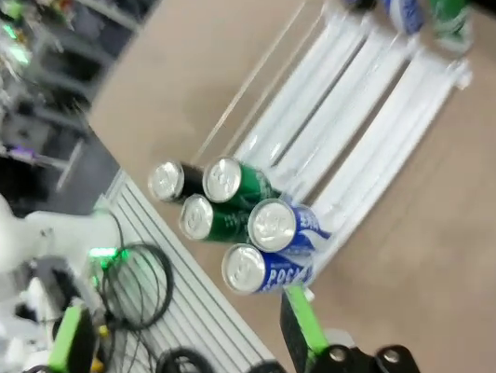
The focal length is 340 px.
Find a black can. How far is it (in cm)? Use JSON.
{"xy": [175, 181], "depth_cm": 41.0}
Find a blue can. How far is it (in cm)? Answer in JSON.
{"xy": [282, 227], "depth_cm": 32.1}
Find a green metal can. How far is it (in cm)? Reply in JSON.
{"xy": [206, 221], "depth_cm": 37.8}
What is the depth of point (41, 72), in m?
1.977
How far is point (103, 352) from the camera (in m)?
0.884
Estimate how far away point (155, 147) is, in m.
0.667
